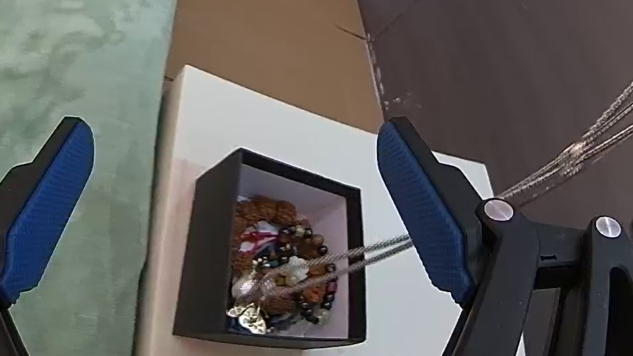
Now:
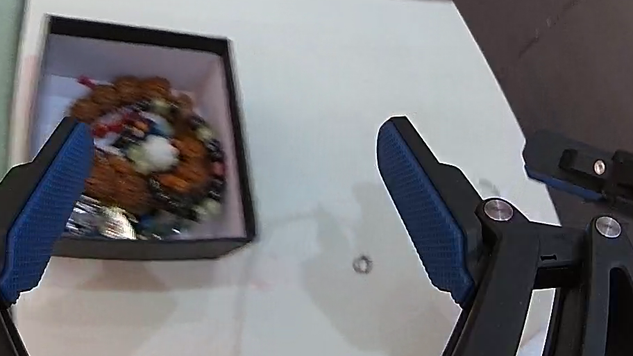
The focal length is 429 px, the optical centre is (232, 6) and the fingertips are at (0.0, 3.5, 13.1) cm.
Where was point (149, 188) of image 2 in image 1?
[295, 298]
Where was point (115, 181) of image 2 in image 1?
[274, 290]
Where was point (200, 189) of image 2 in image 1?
[320, 300]
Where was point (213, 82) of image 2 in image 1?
[333, 216]
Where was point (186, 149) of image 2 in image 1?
[312, 268]
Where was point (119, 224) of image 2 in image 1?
[256, 320]
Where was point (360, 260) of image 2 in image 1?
out of view
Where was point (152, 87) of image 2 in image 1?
[284, 210]
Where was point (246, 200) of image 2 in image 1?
[355, 313]
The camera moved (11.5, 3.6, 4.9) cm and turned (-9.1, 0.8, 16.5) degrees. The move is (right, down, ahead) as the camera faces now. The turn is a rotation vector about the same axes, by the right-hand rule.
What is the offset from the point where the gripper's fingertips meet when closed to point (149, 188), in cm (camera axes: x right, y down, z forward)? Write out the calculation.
In image 1: (295, 298)
Lens distortion: too large to triangulate
Estimated depth ≈ 18.6 cm
Right of the camera ≈ -3.9 cm
Down from the camera ≈ 8.6 cm
From the fingertips = (right, down, depth) - fingertips = (-3.9, 8.6, 18.6) - (0.0, 3.5, 13.1) = (-3.9, 5.1, 5.5) cm
If I closed now, would that point be between the fingertips? no
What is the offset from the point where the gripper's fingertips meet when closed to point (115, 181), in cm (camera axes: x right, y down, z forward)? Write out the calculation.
In image 1: (274, 290)
Lens distortion: too large to triangulate
Estimated depth ≈ 18.6 cm
Right of the camera ≈ -5.5 cm
Down from the camera ≈ 8.3 cm
From the fingertips = (right, down, depth) - fingertips = (-5.5, 8.3, 18.6) - (0.0, 3.5, 13.1) = (-5.5, 4.8, 5.5) cm
If I closed now, would that point be between the fingertips? no
